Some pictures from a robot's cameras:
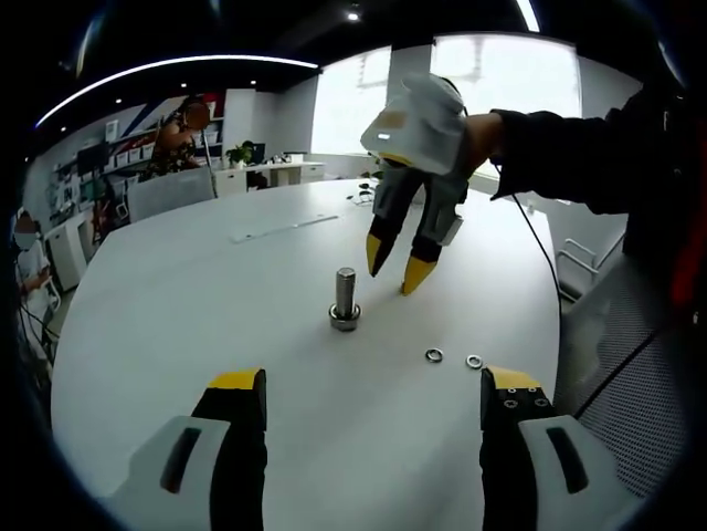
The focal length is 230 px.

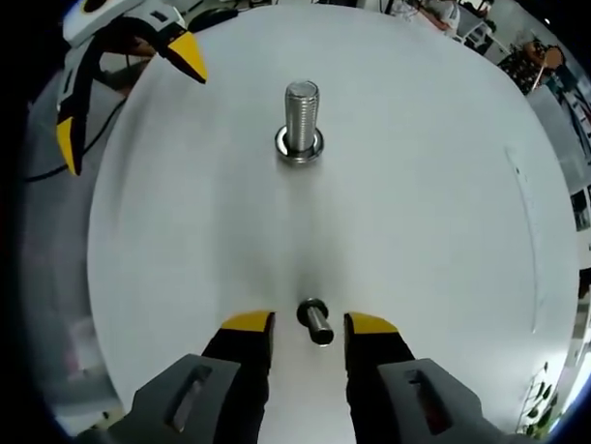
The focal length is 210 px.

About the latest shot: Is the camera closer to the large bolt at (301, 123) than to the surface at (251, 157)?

yes

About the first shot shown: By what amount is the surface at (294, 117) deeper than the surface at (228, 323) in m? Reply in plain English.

About 3.784 m further away.

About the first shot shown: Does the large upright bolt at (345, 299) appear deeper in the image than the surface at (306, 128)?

no

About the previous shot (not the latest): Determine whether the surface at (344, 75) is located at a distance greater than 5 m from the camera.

no

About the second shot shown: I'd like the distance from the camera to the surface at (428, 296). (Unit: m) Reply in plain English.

0.130 m.

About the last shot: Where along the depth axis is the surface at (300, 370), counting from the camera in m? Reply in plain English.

Estimated at 0.119 m.

